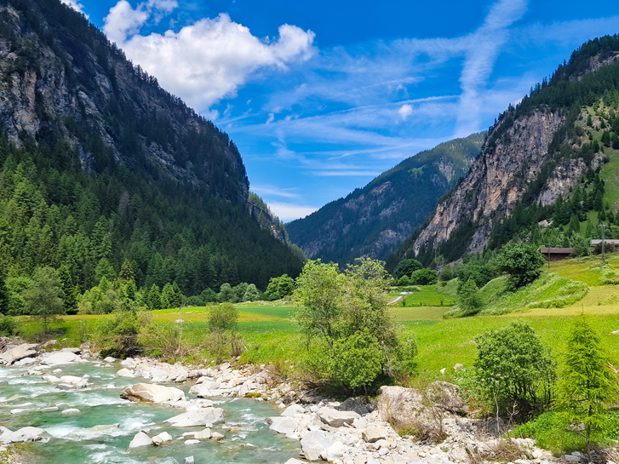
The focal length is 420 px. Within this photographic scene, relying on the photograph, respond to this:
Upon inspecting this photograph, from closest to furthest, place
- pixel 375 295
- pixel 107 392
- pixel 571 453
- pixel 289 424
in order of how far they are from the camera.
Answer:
pixel 571 453, pixel 289 424, pixel 375 295, pixel 107 392

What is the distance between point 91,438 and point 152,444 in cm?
456

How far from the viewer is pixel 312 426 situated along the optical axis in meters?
27.5

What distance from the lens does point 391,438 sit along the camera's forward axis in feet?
79.9

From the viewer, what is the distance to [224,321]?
189 ft

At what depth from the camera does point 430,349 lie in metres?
38.0

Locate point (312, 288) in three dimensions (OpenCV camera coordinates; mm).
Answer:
(267, 4957, 36376)

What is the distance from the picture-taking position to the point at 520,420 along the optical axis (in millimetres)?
22183

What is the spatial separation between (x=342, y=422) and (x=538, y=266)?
6400cm

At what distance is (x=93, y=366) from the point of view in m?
54.0

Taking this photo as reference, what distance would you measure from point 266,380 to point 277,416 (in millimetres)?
10637

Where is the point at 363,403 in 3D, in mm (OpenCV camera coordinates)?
(4064, 12890, 31130)

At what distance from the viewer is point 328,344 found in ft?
112

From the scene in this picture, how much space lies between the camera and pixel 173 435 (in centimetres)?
2749

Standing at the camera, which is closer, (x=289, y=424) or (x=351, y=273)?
(x=289, y=424)

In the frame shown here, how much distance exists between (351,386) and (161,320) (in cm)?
5833

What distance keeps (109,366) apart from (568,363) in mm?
53039

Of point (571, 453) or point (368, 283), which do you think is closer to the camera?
point (571, 453)

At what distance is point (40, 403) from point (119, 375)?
12.6m

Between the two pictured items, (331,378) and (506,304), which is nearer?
(331,378)

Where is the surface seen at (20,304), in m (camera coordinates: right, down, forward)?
(-54.50, 13.79, 80.34)

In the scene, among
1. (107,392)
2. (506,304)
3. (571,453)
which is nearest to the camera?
(571,453)

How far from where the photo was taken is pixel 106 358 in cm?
5853
